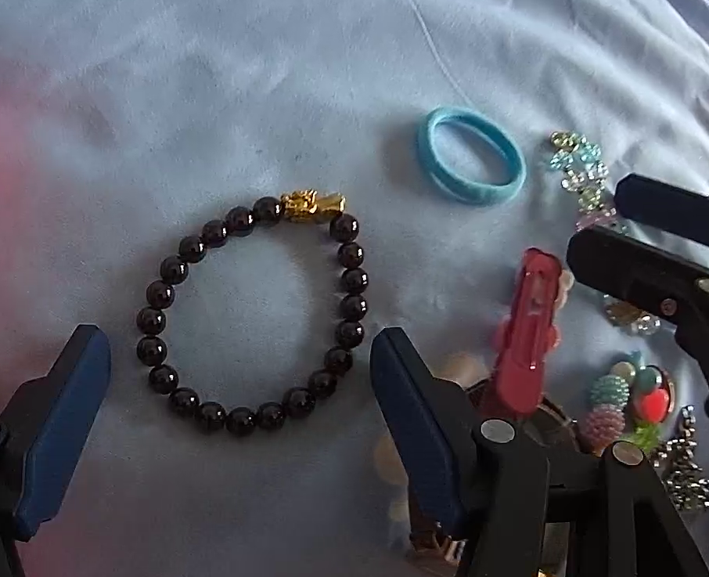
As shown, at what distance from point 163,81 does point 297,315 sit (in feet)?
0.280

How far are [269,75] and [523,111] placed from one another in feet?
0.327

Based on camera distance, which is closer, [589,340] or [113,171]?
[113,171]

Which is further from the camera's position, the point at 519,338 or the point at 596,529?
the point at 519,338

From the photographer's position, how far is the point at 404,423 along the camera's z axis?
9.9 centimetres

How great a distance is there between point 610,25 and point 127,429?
279 millimetres

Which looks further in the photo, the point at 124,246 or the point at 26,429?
the point at 124,246

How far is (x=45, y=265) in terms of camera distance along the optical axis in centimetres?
11.2

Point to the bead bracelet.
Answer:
(255, 319)

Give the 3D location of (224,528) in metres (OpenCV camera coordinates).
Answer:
(-0.028, 0.061, 0.107)

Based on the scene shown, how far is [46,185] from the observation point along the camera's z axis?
0.118m

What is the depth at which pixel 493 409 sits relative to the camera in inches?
4.81

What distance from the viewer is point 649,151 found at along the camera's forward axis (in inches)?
7.62

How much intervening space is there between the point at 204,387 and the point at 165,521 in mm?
36

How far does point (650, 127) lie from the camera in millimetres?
199

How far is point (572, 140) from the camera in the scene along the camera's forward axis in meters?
0.178

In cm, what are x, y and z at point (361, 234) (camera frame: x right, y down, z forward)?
(0.2, -1.6, 14.1)

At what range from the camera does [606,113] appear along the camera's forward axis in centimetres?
19.0
